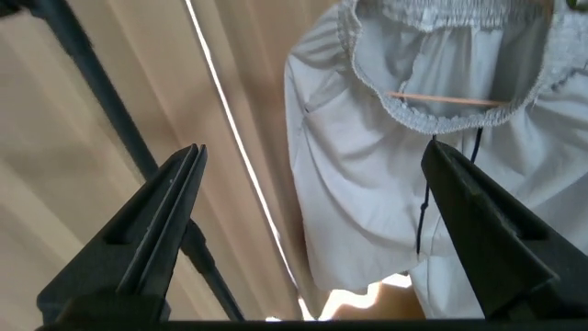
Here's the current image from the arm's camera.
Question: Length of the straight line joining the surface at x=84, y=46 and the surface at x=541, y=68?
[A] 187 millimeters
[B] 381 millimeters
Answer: [B] 381 millimeters

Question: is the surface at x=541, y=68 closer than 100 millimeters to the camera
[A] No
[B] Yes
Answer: [A] No

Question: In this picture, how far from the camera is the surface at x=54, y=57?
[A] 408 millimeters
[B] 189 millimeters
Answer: [A] 408 millimeters

